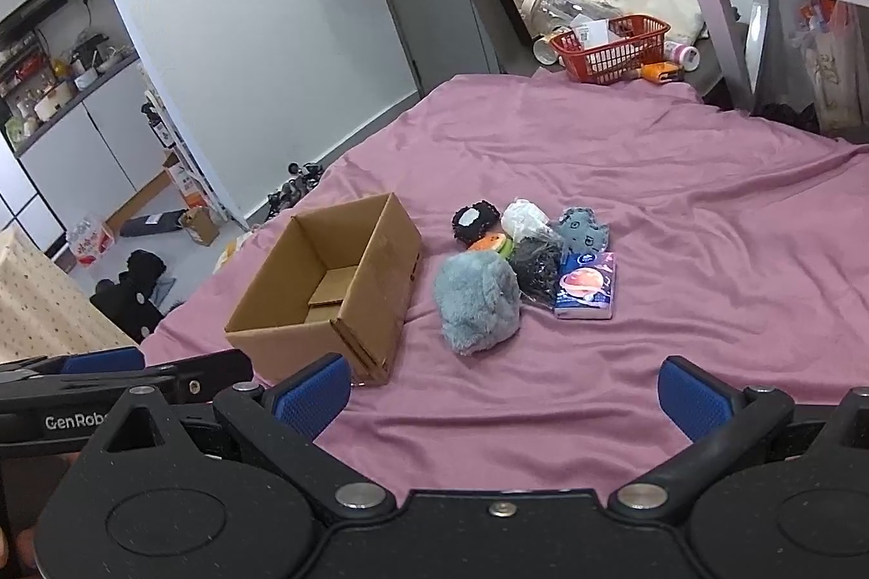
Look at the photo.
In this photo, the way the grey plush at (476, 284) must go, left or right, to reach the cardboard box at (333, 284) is left.
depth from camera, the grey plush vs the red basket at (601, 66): closer
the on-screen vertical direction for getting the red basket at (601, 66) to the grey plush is down
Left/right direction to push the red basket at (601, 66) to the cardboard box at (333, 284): left.
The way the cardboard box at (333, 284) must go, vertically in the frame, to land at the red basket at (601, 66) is up.
